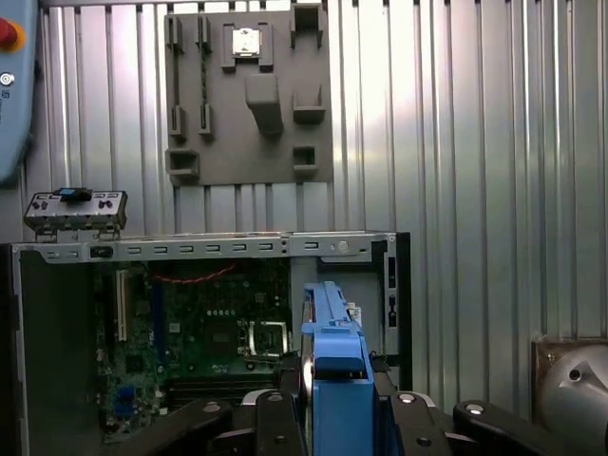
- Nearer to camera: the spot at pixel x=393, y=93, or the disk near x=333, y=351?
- It looks like the disk near x=333, y=351 is nearer.
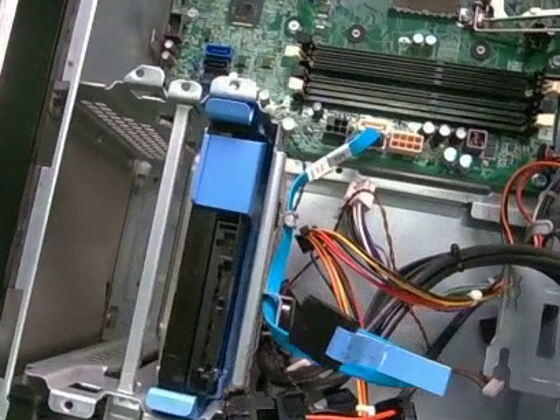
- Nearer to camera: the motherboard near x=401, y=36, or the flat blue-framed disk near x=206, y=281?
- It looks like the flat blue-framed disk is nearer.
